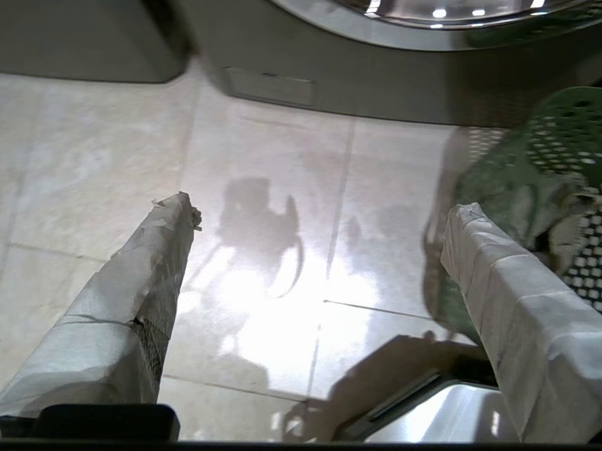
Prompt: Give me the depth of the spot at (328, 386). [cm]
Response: 84.9

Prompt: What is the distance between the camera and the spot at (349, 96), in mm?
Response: 791

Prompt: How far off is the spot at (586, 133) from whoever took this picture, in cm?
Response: 68.9

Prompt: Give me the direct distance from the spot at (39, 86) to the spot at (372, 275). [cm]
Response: 87.6

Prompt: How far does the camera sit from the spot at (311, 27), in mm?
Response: 574

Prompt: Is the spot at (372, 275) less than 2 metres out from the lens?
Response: yes

